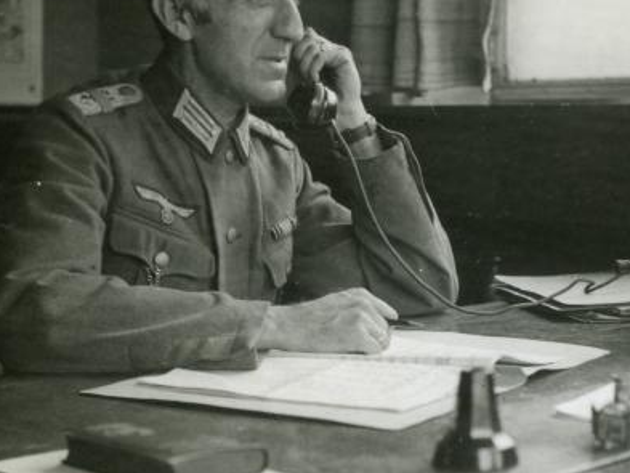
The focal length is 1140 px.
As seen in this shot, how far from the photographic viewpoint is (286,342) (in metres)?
1.36

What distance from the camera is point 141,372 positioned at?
1.31 m

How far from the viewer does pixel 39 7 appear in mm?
2859

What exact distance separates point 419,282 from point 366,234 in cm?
13

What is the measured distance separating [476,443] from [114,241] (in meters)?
0.79

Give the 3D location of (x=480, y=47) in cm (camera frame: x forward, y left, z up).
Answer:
(233, -34, 39)

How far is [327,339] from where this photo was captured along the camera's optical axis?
1.35 m

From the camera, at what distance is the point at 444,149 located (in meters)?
2.40

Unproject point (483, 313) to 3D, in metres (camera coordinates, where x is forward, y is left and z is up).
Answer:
(1.73, -0.26, -0.12)

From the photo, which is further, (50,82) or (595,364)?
(50,82)

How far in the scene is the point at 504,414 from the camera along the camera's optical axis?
111cm

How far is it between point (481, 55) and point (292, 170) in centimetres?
62

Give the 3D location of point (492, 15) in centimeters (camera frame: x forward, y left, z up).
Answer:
(229, -36, 45)

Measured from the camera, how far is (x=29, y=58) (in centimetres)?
292

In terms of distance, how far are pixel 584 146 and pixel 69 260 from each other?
119 centimetres

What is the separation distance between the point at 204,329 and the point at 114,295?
0.40 feet

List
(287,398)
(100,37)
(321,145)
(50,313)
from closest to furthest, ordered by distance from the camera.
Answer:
(287,398) < (50,313) < (321,145) < (100,37)

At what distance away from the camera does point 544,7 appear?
222 cm

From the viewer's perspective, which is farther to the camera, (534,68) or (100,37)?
(100,37)

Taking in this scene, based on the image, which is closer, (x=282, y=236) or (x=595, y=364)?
(x=595, y=364)

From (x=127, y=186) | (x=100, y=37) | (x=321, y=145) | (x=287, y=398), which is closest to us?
(x=287, y=398)

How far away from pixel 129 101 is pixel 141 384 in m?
0.57

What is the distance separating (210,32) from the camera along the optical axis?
5.57 feet
